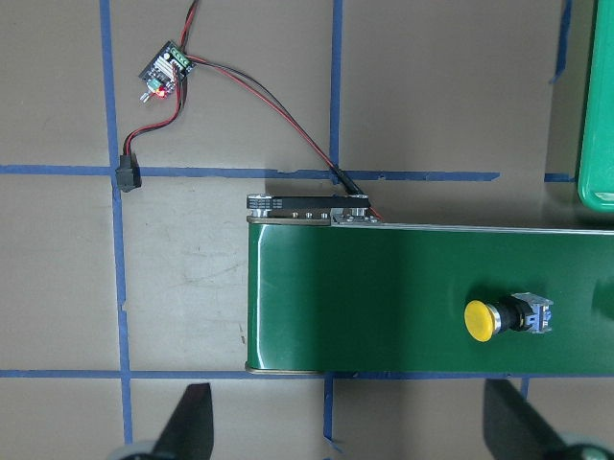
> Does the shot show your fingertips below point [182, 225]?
Yes.
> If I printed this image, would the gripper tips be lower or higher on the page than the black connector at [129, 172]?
Lower.
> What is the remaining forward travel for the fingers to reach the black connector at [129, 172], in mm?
319 millimeters.
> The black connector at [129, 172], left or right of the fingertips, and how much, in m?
Left: 0.205 meters.
